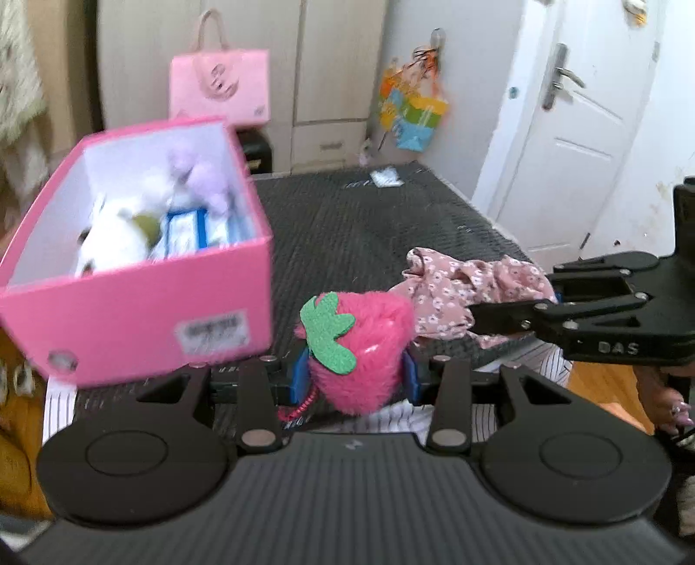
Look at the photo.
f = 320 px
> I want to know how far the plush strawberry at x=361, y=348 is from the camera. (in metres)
That's 0.124 metres.
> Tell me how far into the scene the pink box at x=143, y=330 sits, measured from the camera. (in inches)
Depth: 7.0 inches.
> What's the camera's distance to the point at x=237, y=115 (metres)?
Maybe 0.882 metres.
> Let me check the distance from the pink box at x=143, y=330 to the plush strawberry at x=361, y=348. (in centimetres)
~14.9 centimetres
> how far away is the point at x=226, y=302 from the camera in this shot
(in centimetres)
Depth: 19.5 centimetres.
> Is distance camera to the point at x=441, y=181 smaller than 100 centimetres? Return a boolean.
True
